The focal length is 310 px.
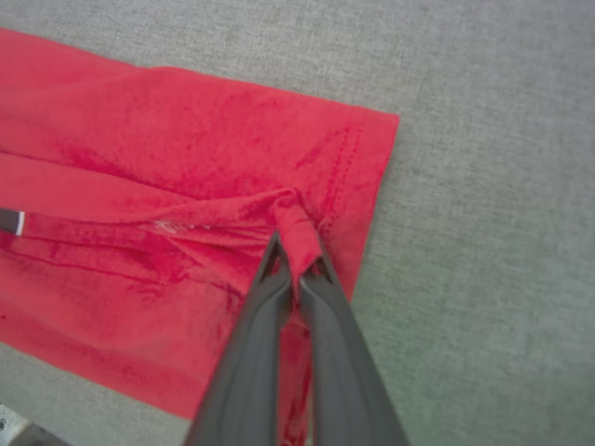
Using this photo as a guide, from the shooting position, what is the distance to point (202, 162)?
122mm

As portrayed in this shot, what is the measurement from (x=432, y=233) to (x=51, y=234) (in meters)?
0.157

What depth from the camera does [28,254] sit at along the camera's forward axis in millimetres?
128

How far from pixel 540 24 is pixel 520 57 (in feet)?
0.060

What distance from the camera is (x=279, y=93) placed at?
121 millimetres

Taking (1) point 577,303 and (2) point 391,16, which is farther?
(2) point 391,16

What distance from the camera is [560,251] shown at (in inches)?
4.16

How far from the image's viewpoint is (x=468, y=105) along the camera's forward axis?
11.6 centimetres

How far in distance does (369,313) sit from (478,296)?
0.039 meters

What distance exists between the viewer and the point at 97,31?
5.40 inches

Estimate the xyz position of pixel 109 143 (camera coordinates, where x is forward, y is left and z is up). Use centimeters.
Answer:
(12.6, 8.0, 3.4)

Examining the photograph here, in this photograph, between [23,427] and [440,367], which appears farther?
[23,427]

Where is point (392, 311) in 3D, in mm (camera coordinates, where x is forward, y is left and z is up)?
(110, -34, -32)

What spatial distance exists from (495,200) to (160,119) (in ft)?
0.440

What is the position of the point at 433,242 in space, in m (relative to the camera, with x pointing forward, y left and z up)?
(0.111, -0.050, -0.007)

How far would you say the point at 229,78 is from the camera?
12.6cm

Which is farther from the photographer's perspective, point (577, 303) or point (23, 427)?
point (23, 427)

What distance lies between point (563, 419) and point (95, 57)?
0.234 meters

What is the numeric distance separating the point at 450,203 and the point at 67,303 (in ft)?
0.511

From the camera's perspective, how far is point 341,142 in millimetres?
115

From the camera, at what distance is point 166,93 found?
123mm
